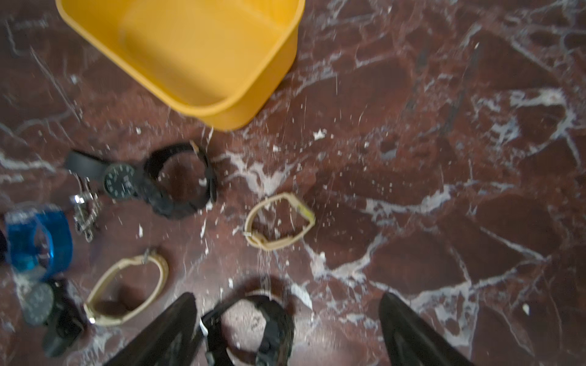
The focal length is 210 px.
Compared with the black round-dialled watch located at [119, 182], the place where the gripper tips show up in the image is lower.
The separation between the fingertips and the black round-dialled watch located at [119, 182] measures 24.3cm.
